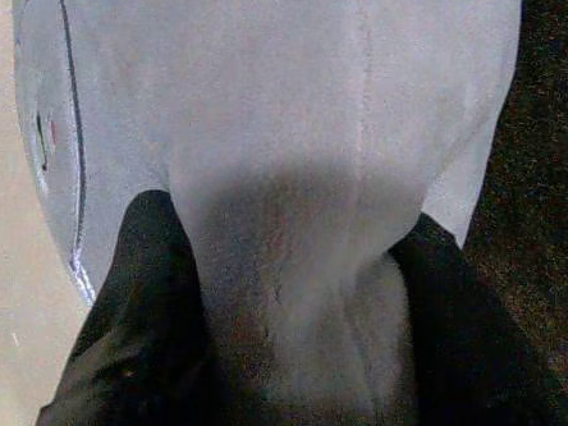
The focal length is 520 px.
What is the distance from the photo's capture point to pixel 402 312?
0.229 feet

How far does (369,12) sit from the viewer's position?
6.8cm

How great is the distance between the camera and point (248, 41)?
67 millimetres

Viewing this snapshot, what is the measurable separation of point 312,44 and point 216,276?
0.105ft

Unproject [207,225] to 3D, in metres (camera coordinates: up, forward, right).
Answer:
(-0.002, 0.066, -0.010)

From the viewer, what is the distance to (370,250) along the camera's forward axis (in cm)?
6.8

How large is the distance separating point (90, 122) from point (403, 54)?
77 millimetres

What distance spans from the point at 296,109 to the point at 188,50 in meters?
0.019

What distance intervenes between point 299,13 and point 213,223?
30 mm

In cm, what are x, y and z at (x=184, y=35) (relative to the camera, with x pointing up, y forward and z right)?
(2.5, 7.2, -1.4)

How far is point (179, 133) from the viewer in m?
0.070

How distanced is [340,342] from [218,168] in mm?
26

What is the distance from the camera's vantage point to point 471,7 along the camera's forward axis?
0.269ft

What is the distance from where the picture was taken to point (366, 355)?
6.6 centimetres

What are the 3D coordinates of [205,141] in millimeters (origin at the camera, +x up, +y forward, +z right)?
(9, 67, -10)

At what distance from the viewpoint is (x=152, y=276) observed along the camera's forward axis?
0.213ft

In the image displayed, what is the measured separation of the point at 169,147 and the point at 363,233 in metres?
0.029

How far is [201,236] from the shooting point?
6.6cm
